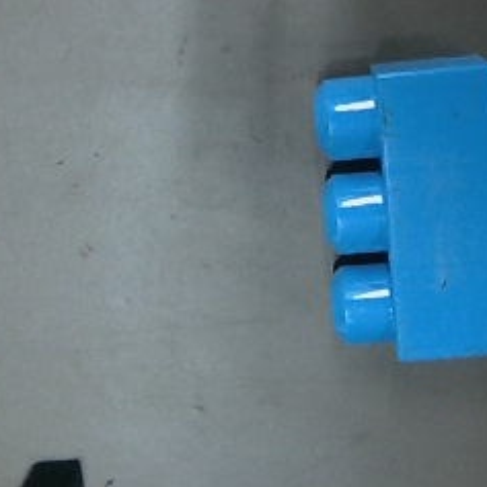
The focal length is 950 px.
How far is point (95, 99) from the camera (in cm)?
32.3
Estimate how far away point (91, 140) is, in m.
0.33
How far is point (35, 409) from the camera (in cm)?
34.2
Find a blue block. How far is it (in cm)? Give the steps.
Position in the image: (422, 118)
Endpoints: (403, 63), (424, 358)
Apparent size = √((424 − 403)² + (358 − 63)²) = 296 px
Physical size ≈ 9.5 cm
Distance = focal length × physical size / apparent size = 950 × 9.5 / 296 = 30.5 cm
